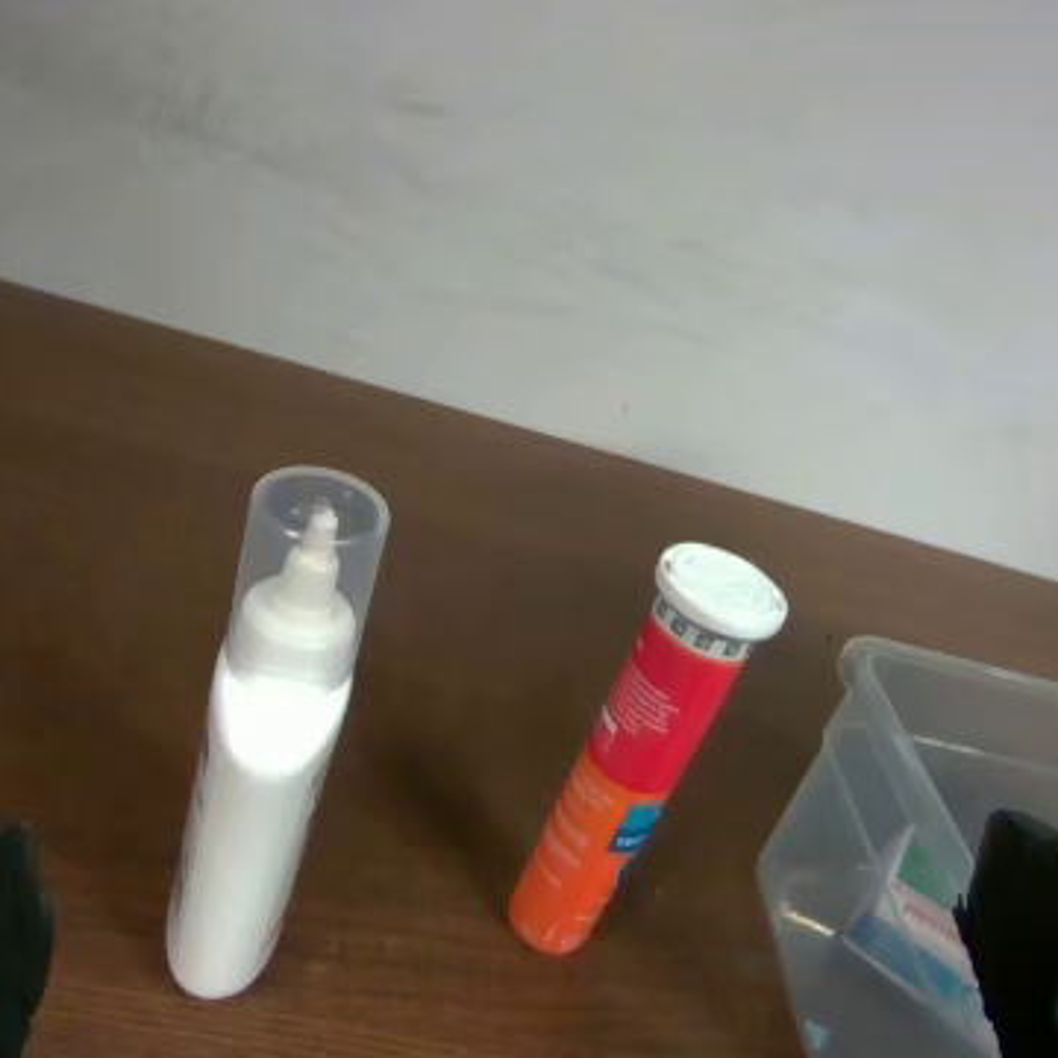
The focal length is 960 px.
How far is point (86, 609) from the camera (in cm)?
35.8
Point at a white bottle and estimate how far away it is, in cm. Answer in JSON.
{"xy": [321, 515], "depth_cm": 20.0}
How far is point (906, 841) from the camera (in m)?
0.264
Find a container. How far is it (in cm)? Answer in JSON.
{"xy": [962, 739], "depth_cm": 32.7}
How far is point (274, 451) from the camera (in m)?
0.503
